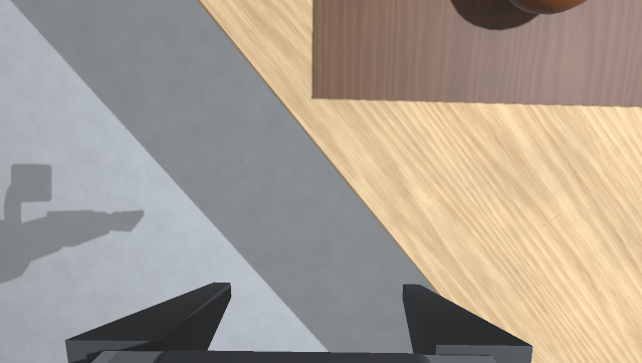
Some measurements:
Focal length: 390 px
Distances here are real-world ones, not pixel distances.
Determine the distance from the point at (393, 325) to the point at (107, 17). My estimate is 1150 millimeters.
Determine the distance from the point at (370, 228) to the point at (404, 12). My estimate is 895 millimeters.
Determine the distance from the point at (265, 158) to the point at (573, 159). My estimate is 889 millimeters.
